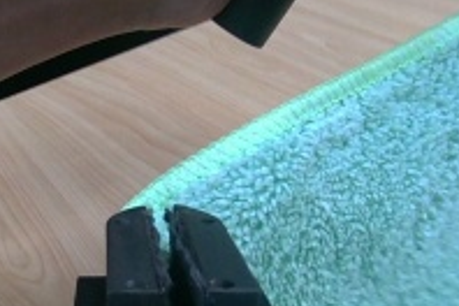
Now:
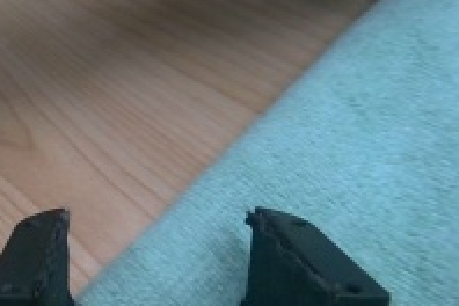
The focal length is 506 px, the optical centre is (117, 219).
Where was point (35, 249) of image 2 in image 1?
on the gripper
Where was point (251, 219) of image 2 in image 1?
on the gripper
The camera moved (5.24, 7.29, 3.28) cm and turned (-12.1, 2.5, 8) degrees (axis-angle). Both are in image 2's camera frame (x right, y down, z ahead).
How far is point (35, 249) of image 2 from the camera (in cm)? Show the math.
Same point in image 1: it moves with the camera, so can't triangulate
Depth ≈ 8.4 cm
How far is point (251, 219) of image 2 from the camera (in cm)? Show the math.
Same point in image 1: it moves with the camera, so can't triangulate
Depth ≈ 9.9 cm
